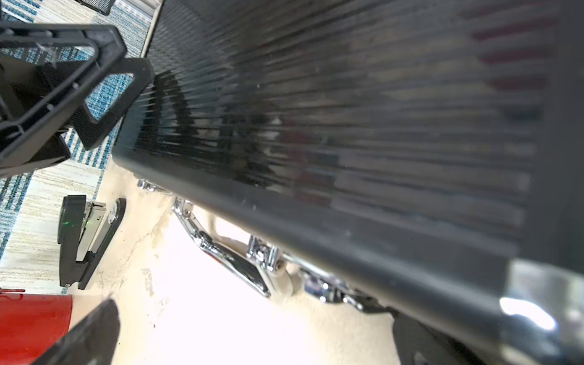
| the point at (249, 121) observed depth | 4.4 in |
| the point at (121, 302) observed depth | 11.8 in |
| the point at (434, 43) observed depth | 2.7 in |
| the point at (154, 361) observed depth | 9.0 in |
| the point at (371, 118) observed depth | 3.0 in |
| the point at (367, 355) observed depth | 5.0 in |
